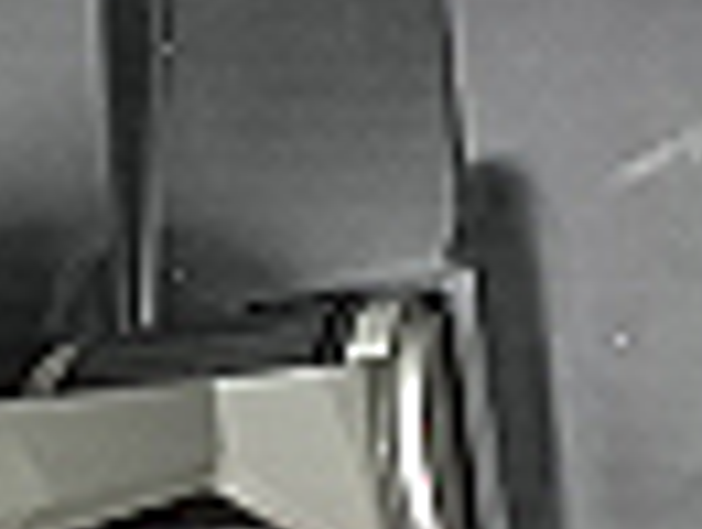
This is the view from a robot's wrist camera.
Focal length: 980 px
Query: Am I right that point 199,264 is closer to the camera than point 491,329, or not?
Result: No.
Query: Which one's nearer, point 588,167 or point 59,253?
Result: Point 588,167.
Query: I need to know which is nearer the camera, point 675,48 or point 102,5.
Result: Point 675,48.
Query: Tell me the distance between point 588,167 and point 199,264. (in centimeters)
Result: 21 centimeters.
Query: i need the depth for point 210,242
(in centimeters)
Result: 52 centimeters.
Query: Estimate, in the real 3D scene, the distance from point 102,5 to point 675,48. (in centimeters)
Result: 30 centimeters.
